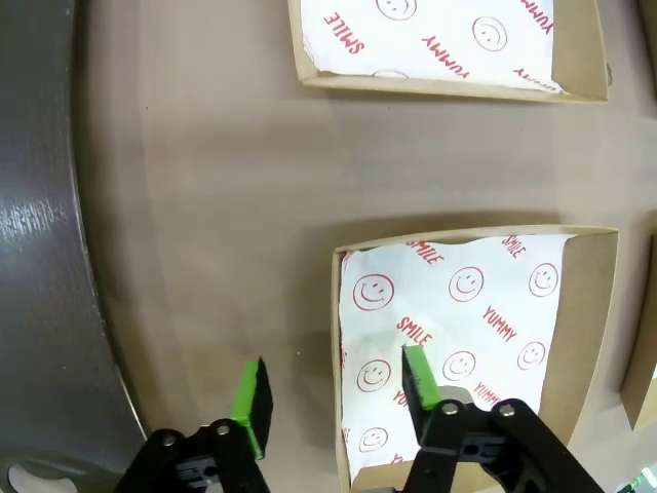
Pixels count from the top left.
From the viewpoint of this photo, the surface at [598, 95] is 4.9in away.
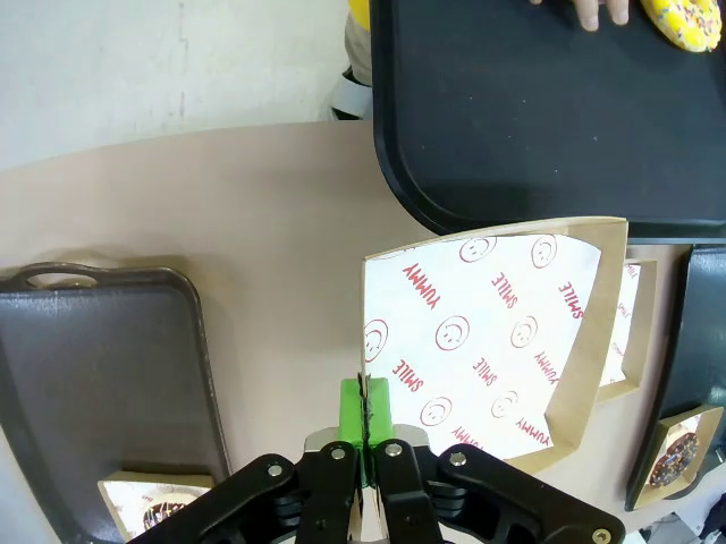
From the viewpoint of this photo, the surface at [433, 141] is 8.4in away.
